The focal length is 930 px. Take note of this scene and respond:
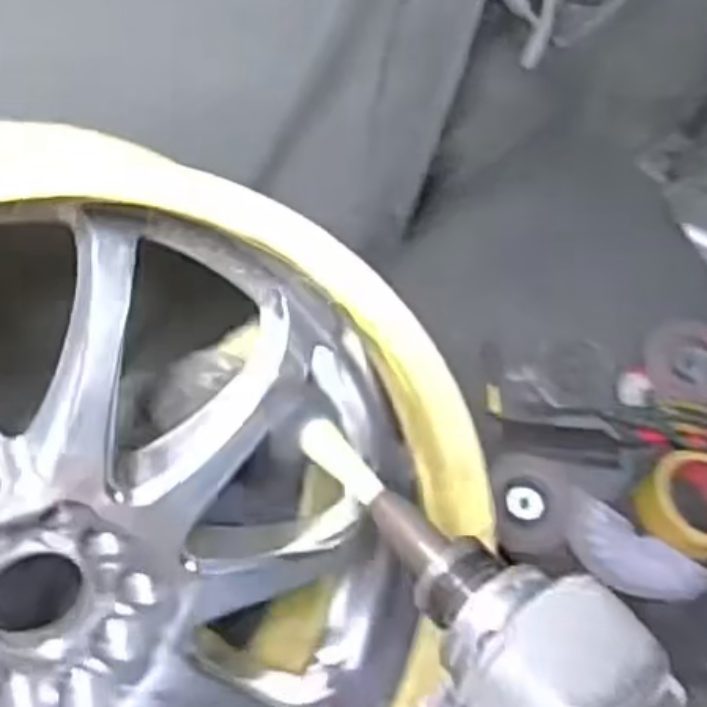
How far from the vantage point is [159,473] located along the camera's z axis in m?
0.473

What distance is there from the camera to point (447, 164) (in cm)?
111.5

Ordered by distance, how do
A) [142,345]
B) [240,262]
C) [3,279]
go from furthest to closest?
[142,345] > [3,279] > [240,262]

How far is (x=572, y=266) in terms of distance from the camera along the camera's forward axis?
42.78 inches

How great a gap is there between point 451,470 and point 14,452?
0.733 ft

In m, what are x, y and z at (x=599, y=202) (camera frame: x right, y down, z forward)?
(0.279, -0.179, 1.108)

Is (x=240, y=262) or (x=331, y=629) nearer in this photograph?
(x=240, y=262)

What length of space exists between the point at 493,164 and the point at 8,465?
0.784 m

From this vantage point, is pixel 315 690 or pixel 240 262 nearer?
pixel 240 262

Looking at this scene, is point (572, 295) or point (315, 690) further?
point (572, 295)

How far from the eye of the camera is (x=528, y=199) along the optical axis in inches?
42.84

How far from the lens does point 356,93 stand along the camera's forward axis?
84.4 centimetres

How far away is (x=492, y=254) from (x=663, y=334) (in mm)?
194

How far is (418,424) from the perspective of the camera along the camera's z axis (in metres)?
0.509

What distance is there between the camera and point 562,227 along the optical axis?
1.089m

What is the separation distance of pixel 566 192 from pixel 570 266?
0.284 feet

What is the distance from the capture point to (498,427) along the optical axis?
99.4 centimetres

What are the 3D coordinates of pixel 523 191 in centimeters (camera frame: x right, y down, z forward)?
(19.2, -19.0, 108.9)

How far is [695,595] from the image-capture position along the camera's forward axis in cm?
92.1

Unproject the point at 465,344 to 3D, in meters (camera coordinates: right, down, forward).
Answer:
(0.115, -0.015, 1.032)

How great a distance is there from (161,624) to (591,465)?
59.2 centimetres

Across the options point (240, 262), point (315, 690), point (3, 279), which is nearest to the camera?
point (240, 262)
